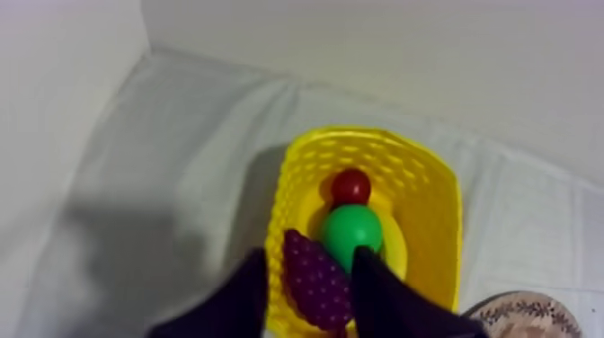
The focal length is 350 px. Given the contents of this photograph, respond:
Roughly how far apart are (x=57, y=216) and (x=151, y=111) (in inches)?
8.60

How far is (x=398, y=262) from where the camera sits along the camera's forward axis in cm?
40.8

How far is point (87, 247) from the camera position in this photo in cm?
40.0

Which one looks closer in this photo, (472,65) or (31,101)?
(31,101)

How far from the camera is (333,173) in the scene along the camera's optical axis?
17.64 inches

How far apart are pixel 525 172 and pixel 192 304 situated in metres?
0.58

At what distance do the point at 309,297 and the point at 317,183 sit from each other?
0.560 ft

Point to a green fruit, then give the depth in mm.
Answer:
[353, 233], 380 mm

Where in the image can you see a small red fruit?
(351, 186)

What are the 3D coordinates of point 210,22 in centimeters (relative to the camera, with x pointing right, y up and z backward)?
(-14.3, 23.6, -49.7)

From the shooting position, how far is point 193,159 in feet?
1.54

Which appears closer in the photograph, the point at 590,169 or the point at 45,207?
the point at 45,207

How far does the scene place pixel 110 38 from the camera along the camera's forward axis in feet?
1.45

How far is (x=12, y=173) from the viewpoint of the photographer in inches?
12.13

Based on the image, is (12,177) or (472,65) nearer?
(12,177)

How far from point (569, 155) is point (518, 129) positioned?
146mm

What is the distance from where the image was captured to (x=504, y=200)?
0.50 m

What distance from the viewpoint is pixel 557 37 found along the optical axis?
0.36 meters

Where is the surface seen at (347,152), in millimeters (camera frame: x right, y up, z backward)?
(55, 24, -416)

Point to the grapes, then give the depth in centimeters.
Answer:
(315,281), 31.9 centimeters
